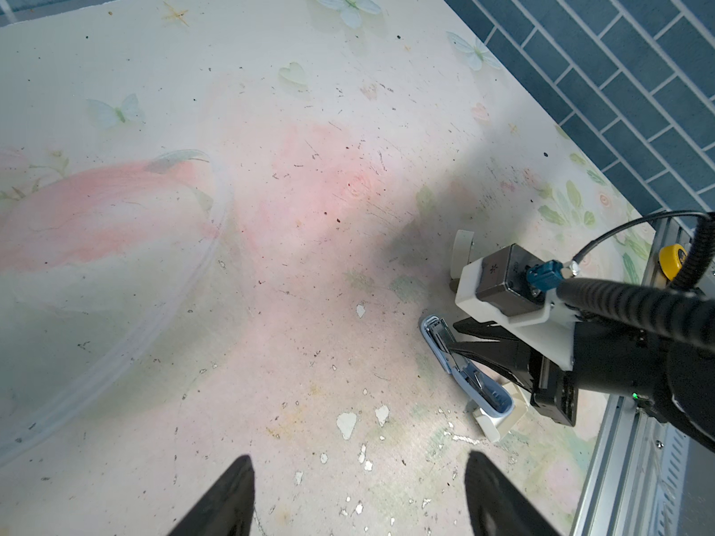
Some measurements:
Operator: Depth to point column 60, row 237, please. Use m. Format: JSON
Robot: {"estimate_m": 0.242}
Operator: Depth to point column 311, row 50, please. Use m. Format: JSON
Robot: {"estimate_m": 0.419}
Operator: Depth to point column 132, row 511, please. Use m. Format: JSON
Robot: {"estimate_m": 0.193}
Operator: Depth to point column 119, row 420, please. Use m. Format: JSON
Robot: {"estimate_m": 0.210}
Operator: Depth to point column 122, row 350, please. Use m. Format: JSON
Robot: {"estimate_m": 0.227}
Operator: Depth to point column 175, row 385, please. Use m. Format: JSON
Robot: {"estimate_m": 0.229}
